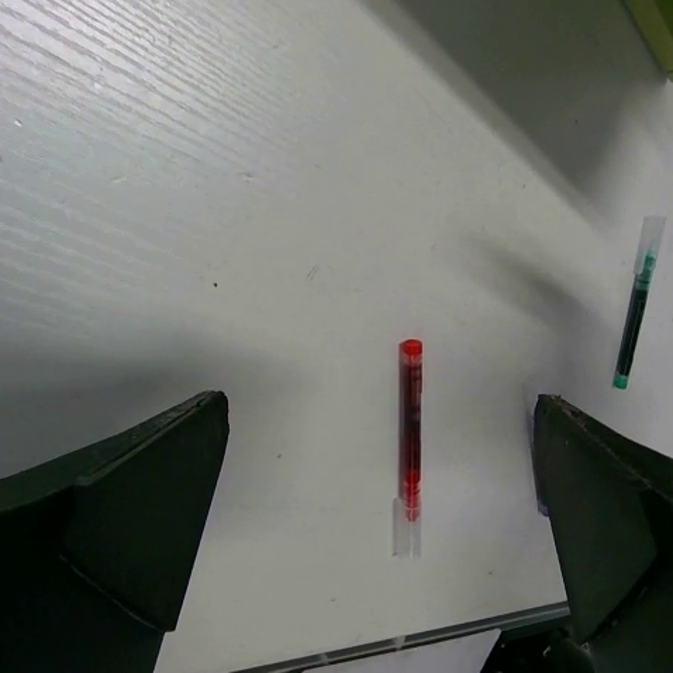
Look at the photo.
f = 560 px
In order to align with the teal pen at (653, 224), should the arm translate left or right? Answer: right
Compared with the jaws, is the red pen at (406, 514) on the left or the right? Answer: right
Would moving the gripper 11 centimetres in its pointing direction leave it still before the red pen at (406, 514)? Return a boolean. Answer: false
fingertips to the teal pen at (653, 224), forward component along the tool axis only (centimetres)? Answer: approximately 25.0 centimetres
